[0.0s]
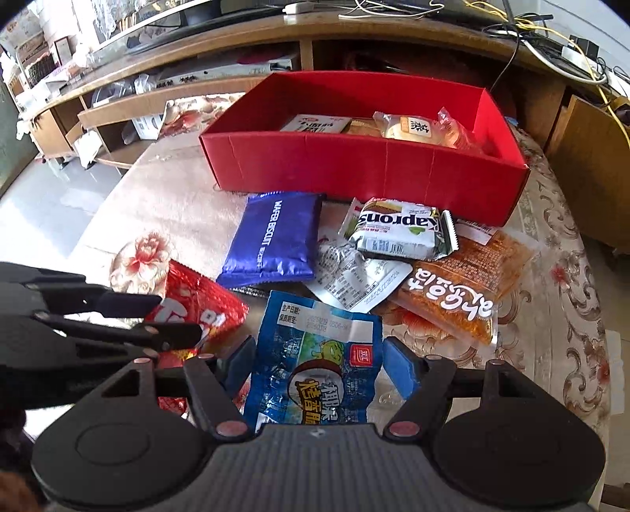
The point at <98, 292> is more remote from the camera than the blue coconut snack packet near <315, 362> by 1.3 inches.
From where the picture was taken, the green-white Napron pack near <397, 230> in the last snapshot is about 8.1 inches away.
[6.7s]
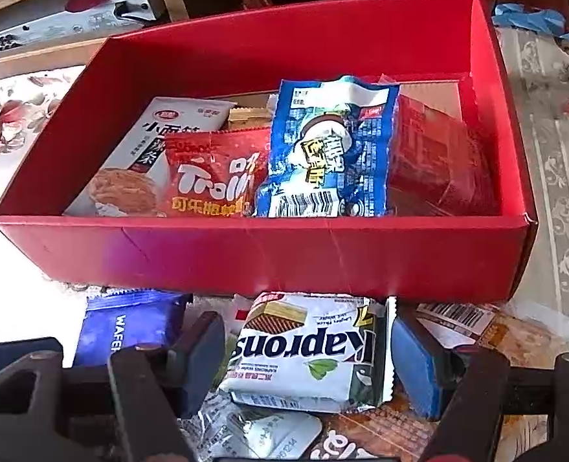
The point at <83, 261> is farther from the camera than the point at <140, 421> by 7.5 inches.
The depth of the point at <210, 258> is 8.9 inches.
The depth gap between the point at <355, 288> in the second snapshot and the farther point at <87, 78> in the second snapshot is 3.8 inches.
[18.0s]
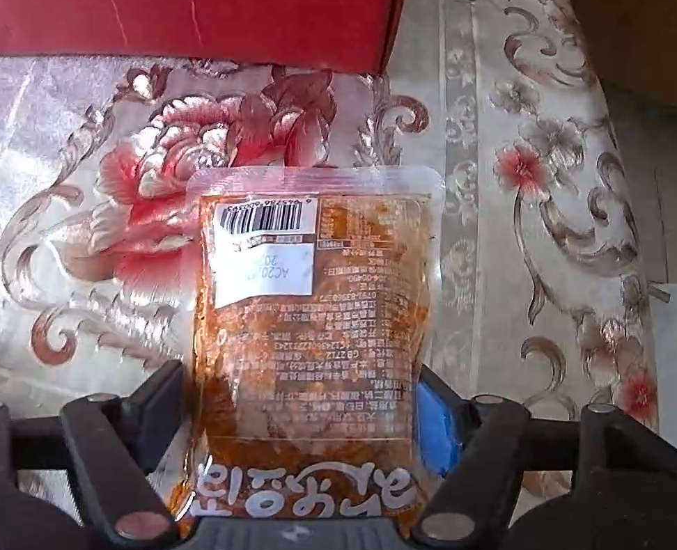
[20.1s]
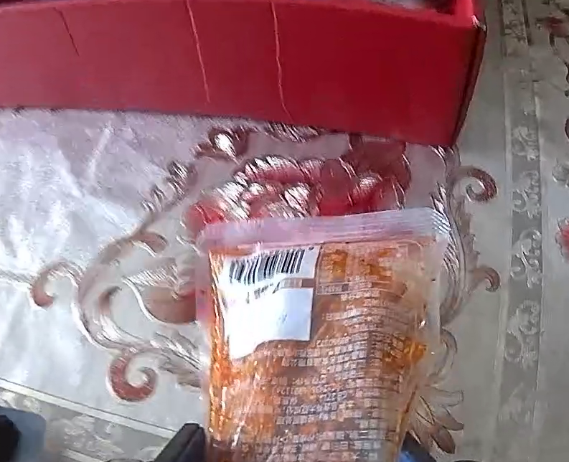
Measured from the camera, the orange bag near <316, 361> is 5.3 inches away.
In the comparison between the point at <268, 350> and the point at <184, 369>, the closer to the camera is the point at <268, 350>.
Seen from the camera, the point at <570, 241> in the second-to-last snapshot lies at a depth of 7.5 inches.
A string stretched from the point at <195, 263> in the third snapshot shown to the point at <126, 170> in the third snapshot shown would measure 2.0 inches.
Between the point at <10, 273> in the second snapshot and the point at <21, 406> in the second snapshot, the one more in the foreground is the point at <21, 406> in the second snapshot.
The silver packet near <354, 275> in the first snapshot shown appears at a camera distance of 7.9 inches.
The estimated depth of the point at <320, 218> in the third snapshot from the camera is 5.7 inches.
